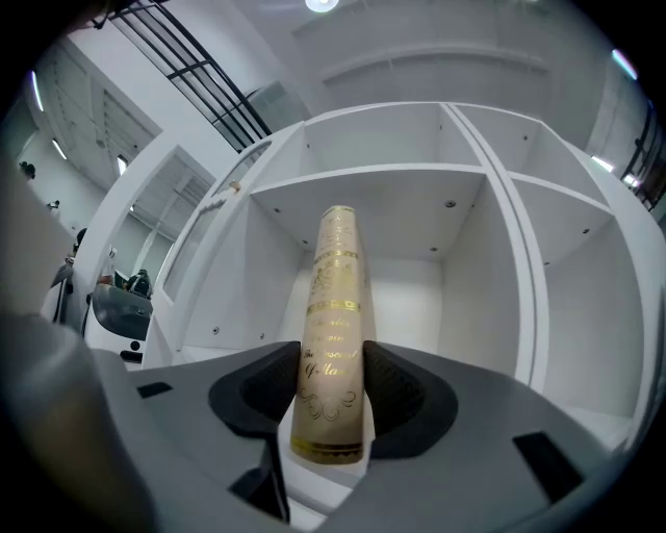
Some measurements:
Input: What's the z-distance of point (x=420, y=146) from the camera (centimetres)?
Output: 35.9
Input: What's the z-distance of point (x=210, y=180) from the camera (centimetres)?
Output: 140.1
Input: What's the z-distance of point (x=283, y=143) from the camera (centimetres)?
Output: 34.4
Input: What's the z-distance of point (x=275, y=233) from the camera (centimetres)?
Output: 36.7
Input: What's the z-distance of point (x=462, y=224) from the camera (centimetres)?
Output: 21.1
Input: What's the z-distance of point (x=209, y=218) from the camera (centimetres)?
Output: 32.0
